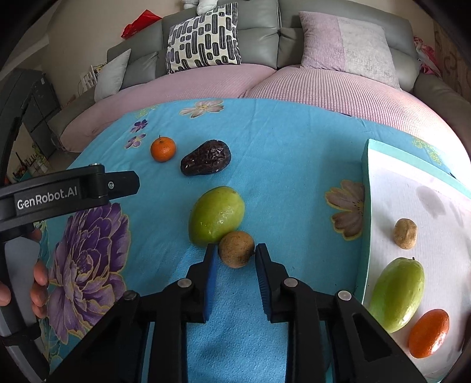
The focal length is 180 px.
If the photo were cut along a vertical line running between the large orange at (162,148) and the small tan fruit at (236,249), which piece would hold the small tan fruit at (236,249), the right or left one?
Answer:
Right
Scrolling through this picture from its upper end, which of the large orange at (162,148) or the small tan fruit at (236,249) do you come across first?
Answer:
The large orange
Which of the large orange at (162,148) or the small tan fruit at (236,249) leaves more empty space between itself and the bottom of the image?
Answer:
The large orange
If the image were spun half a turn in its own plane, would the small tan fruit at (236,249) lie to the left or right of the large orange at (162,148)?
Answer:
Left
